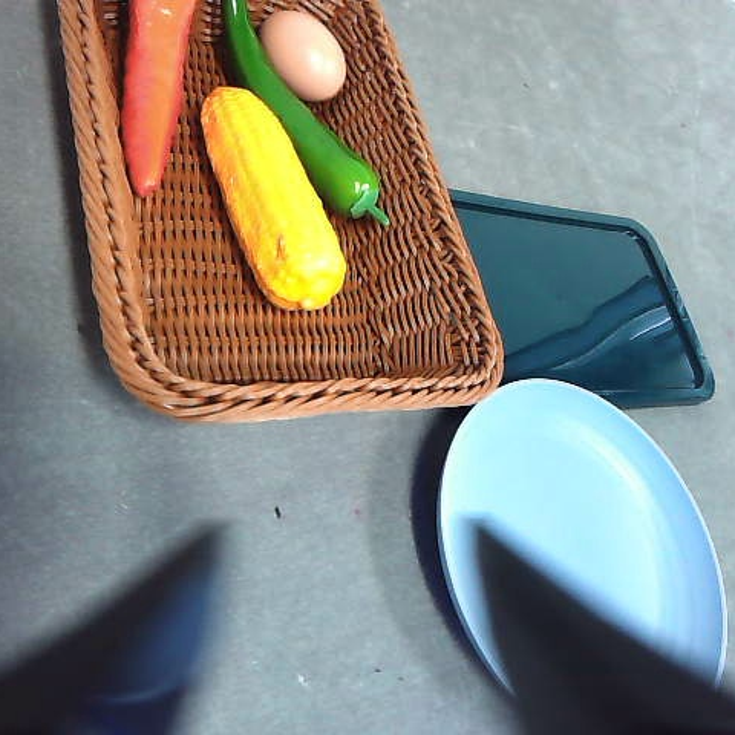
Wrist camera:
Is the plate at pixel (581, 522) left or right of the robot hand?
Right, that's it.
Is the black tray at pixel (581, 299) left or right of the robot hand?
Right, that's it.
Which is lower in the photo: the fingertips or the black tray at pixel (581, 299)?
In the photo, the fingertips appear lower than the black tray at pixel (581, 299).
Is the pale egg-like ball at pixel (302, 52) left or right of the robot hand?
Left, that's it.
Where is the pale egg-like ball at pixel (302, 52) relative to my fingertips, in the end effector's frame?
Go 2.7 cm to the left, 10.1 cm up and 34.6 cm forward.
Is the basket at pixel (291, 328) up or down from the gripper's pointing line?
In gripper coordinates, pointing straight at the basket at pixel (291, 328) requires the gripper to move down.
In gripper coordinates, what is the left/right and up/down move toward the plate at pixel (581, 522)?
In the tool frame, pointing the fingers straight at the plate at pixel (581, 522) calls for a shift of 13.9 cm to the right and 16.2 cm down.
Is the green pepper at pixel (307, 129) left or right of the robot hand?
Left, that's it.
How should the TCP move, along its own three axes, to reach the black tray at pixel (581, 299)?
Measured from the fingertips in the tool frame, the black tray at pixel (581, 299) lies 17.0 cm to the right, 6.0 cm down and 39.1 cm forward.
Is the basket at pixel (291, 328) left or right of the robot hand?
Left, that's it.
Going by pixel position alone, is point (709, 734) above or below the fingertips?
Point (709, 734) appears below the fingertips in the image.
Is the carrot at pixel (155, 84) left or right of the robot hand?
Left, that's it.
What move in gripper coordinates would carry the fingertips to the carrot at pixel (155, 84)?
The fingertips will meet the carrot at pixel (155, 84) after a gripper-frame move of 9.6 cm to the left, 8.2 cm up and 27.0 cm forward.
